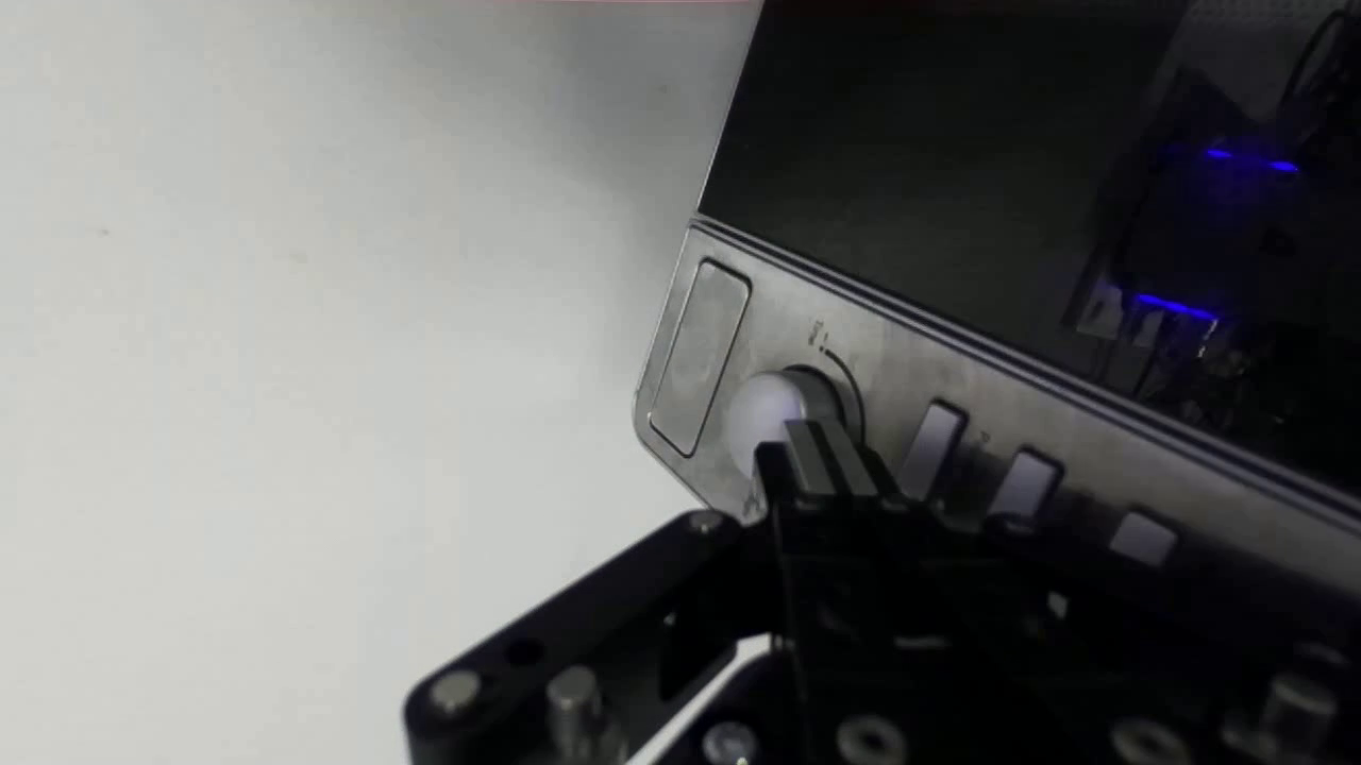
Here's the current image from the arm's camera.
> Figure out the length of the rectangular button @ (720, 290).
Approx. 2.3 inches.
